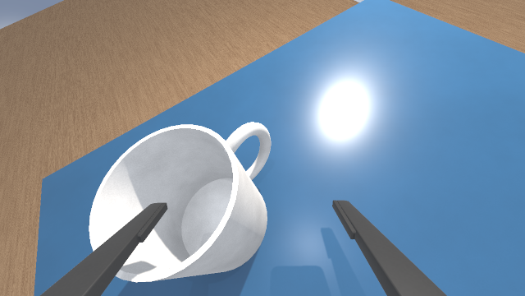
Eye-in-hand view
Between the mug at <191, 201> and the point at <438, 260>, which lies closer to the gripper fingers?
A: the mug at <191, 201>
B: the point at <438, 260>
Answer: A
tell me up or down in the wrist image to point at the point at <507, 277>
A: down
B: up
Answer: A
Along the gripper frame's vertical axis, how far is the point at <308, 79> from where the gripper points?
A: up: 6.8 centimetres
B: down: 6.8 centimetres
Answer: A
Tell me if the point at <507, 277> is further right than the fingers.
A: Yes
B: No
Answer: A
Please say if the point at <308, 79> is on the left or right of the tool.
A: right
B: left
Answer: A
Is the point at <308, 79> still farther away than 24 centimetres along the line the tool tip is pointing?
A: Yes
B: No
Answer: B
